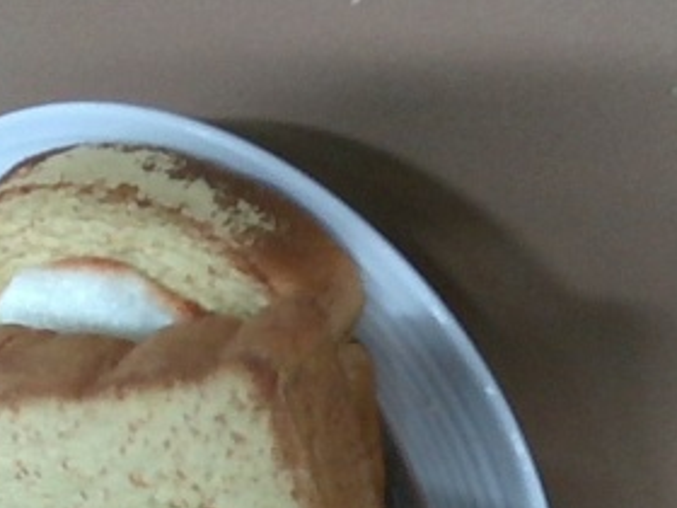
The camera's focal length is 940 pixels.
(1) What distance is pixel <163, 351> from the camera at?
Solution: Its depth is about 177 mm.
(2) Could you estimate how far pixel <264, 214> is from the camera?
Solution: Around 182 mm.
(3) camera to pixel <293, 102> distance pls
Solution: Somewhere near 226 mm.
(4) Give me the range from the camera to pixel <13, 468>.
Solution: Around 197 mm.
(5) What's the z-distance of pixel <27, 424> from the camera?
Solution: That's 190 mm.
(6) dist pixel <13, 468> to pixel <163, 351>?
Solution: I'd say 50 mm.
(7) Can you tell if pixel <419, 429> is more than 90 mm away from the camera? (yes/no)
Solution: Yes.
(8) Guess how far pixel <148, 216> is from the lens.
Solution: 185 mm, roughly.
